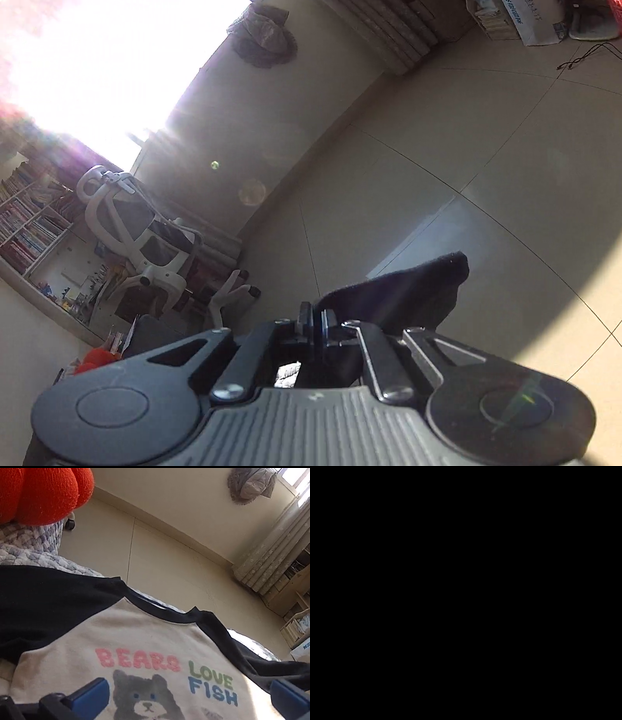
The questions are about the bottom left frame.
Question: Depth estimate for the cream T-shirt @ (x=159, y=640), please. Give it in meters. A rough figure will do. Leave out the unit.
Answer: 0.33

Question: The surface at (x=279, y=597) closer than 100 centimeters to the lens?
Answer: no

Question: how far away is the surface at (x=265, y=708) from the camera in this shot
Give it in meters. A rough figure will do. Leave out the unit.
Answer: 0.32

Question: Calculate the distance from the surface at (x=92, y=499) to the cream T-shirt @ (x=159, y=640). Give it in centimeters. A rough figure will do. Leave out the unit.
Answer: 193

